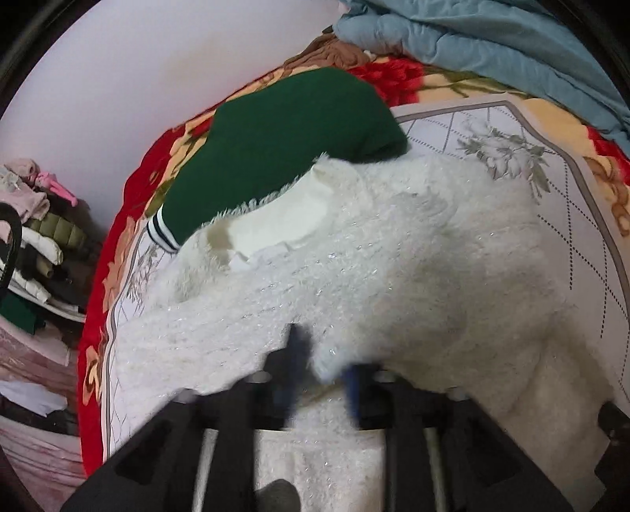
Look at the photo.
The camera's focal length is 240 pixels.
Q: Estimate how far the point at x=258, y=84 lies from the point at x=252, y=152 in the physical scene. Give it in mm. Tell me briefly.
A: The segment joining the point at x=252, y=152 and the point at x=258, y=84 has a length of 635mm.
Q: Estimate how far the point at x=337, y=165 lies from the point at x=449, y=117 in the physical scene. Give it in mm. Tell me briefly.
A: The segment joining the point at x=449, y=117 and the point at x=337, y=165 has a length of 200mm.
Q: Estimate how far the point at x=174, y=243 lies from the point at x=477, y=315 in the physical scene. Give it in mm. Tell me briefly.
A: The segment joining the point at x=477, y=315 and the point at x=174, y=243 has a length of 381mm.
